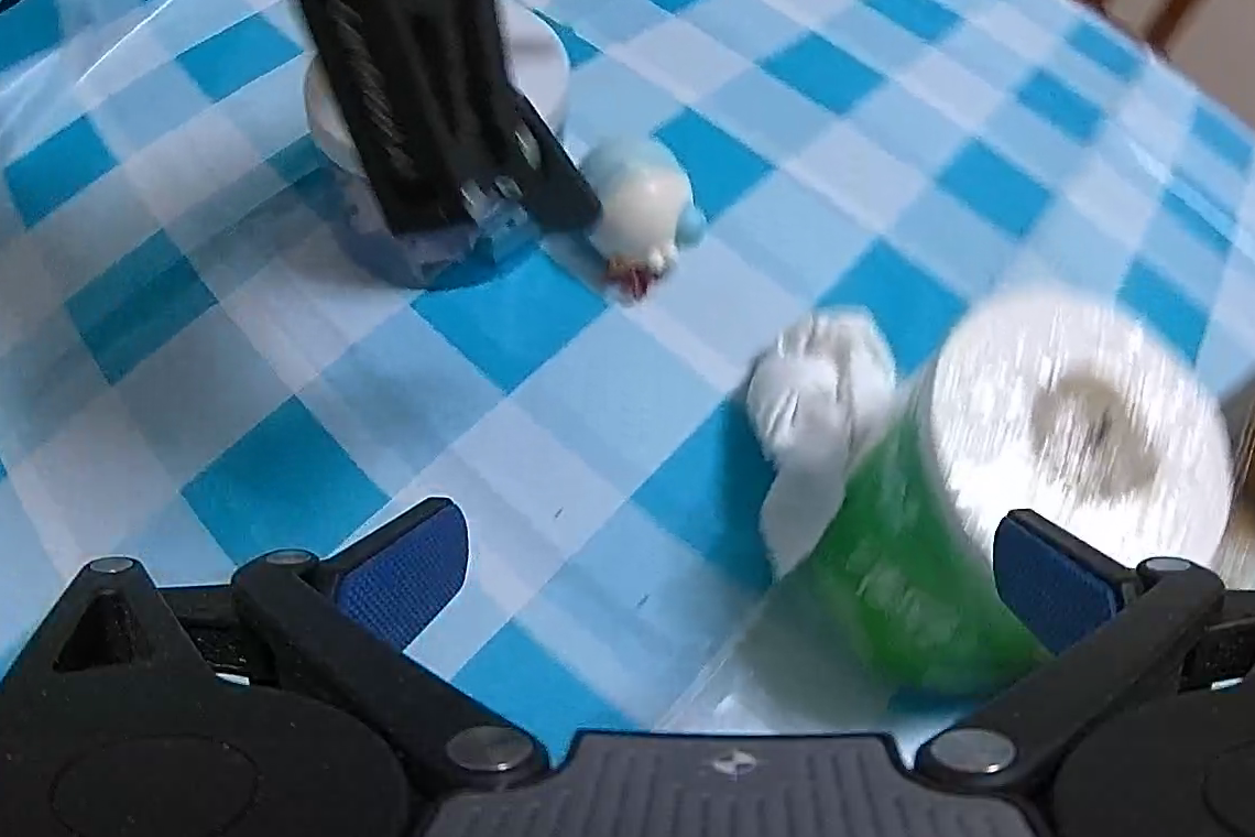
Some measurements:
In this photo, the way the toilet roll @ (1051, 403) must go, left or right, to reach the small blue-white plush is left.
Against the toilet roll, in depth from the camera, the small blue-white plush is farther.
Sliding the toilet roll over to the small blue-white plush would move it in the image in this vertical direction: up.
